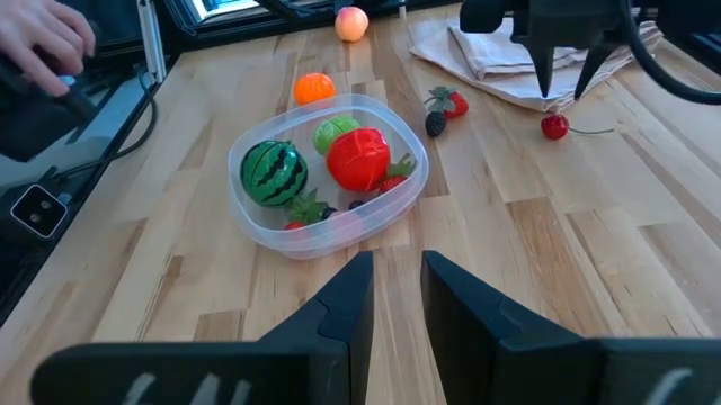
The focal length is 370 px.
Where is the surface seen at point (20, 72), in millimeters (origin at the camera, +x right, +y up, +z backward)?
(-278, 106, -290)

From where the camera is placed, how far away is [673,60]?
1.385 feet

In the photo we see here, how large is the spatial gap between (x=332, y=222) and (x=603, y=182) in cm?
23.8

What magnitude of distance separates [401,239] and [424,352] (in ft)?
0.31

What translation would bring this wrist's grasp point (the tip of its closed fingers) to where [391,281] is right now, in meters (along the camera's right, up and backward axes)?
(0.007, -0.040, -0.170)

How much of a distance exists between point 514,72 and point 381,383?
0.39 metres

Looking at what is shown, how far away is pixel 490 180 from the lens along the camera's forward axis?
0.34 meters

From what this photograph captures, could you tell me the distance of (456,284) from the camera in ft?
0.27

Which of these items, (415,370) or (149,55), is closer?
(415,370)

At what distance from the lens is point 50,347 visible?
0.28m

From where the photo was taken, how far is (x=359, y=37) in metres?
0.59

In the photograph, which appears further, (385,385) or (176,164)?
(176,164)

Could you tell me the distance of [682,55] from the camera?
0.43m

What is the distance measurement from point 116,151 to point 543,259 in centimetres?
50.0

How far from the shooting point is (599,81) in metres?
0.41

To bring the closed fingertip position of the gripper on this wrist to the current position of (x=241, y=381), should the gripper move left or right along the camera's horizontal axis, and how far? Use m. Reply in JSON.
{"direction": "left", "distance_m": 0.023}

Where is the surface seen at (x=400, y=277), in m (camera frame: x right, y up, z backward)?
(0.025, -0.056, -0.281)

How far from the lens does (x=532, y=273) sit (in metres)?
0.27

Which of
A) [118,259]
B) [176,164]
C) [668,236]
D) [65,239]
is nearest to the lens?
[668,236]

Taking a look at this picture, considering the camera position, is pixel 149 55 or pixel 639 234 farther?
pixel 149 55

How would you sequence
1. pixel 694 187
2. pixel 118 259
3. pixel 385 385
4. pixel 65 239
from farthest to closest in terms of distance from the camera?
pixel 65 239
pixel 118 259
pixel 694 187
pixel 385 385

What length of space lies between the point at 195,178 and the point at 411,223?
24.8cm

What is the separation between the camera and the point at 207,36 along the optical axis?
25.36 inches

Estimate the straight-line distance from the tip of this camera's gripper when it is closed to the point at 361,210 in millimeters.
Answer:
155

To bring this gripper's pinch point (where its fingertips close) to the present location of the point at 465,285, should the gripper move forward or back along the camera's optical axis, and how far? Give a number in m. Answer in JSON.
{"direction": "back", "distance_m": 0.028}

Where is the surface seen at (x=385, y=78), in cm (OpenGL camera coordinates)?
(2.3, 17.1, -49.2)

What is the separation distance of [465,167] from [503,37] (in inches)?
10.34
